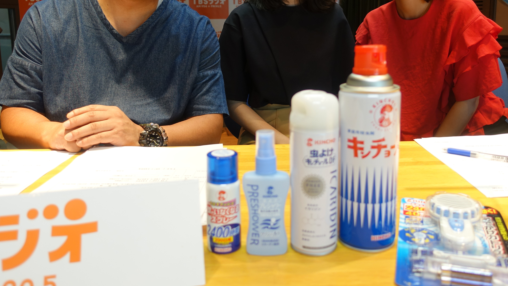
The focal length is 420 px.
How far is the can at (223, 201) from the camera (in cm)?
48.5
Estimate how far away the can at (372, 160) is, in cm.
49.0
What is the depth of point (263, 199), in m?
0.46
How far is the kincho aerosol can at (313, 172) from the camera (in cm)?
48.2
